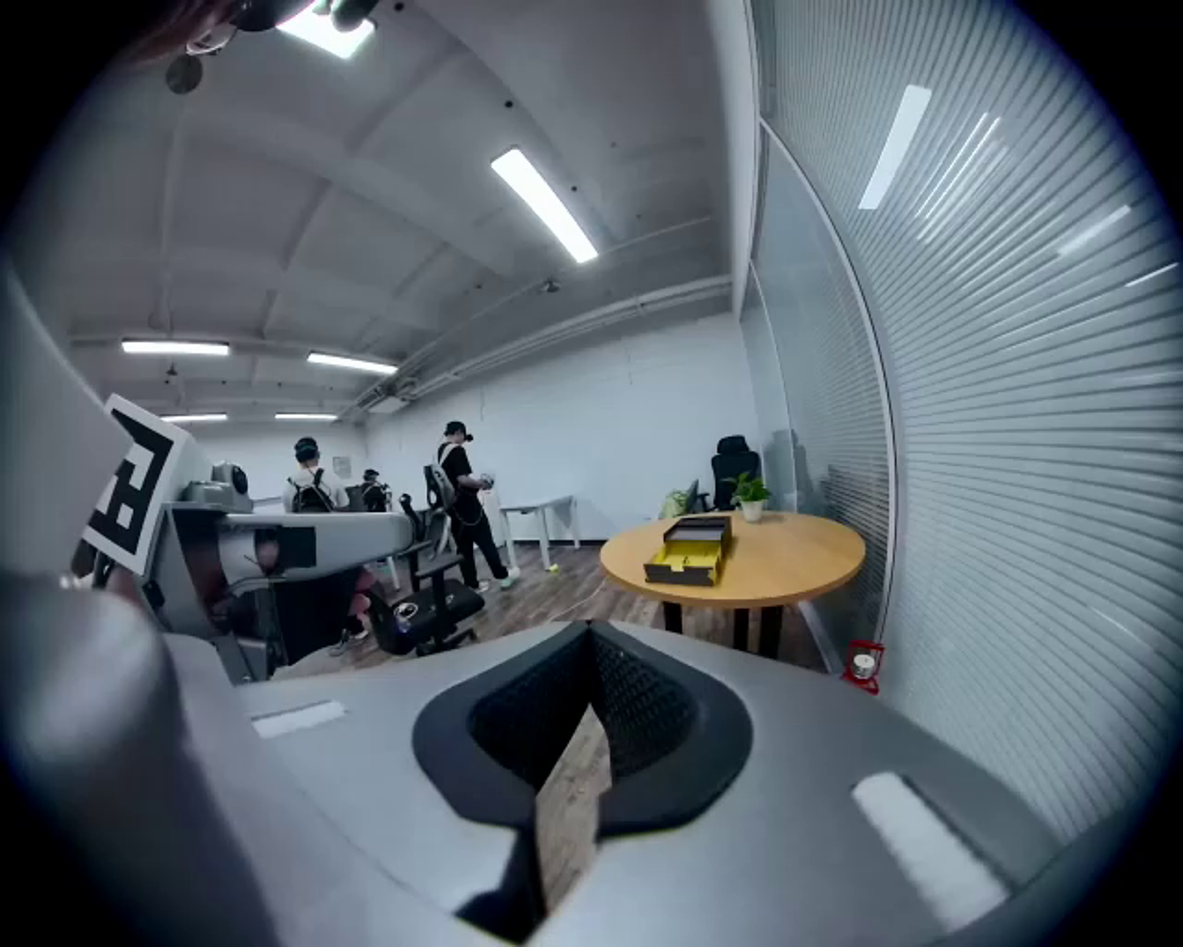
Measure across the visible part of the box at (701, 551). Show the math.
Real size ≈ 22.3 cm
Edges: (658, 551), (725, 551)
Size in pixels = 725 - 658 = 67 px
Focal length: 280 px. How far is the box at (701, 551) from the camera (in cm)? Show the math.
Depth = focal length × real size / size in pixels = 280 × 22.3 / 67 = 93.2 cm
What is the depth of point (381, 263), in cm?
235.4
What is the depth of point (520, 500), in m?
4.170
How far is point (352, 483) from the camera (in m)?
5.572
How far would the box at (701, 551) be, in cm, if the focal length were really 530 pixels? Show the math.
Depth = focal length × real size / size in pixels = 530 × 22.3 / 67 = 176.4 cm
